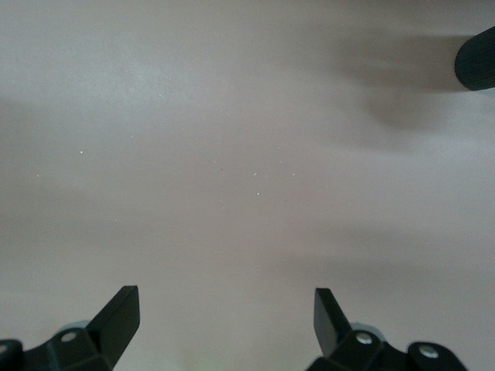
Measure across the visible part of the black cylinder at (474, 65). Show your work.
Physical size ≈ 8.7 cm
Edge pixels: (474, 36), (474, 90)
Size in the image = 90 − 36 = 54 px
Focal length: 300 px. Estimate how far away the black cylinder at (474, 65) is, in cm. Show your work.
Distance from the camera = focal length × physical size ÷ size in the image = 300 × 8.7 ÷ 54 = 48.3 cm
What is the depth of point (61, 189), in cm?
59.2
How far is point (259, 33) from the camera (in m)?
0.537
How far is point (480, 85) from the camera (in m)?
0.505
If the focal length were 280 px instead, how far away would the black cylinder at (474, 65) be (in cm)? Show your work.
Distance from the camera = focal length × physical size ÷ size in the image = 280 × 8.7 ÷ 54 = 45.1 cm
